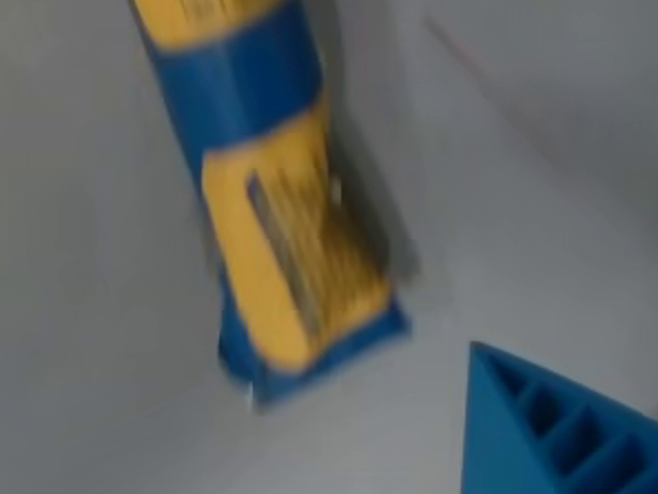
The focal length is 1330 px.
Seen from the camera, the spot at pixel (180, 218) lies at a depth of 0.297 m.
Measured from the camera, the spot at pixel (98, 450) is 0.313 m away.
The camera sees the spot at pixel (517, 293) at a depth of 0.309 m.
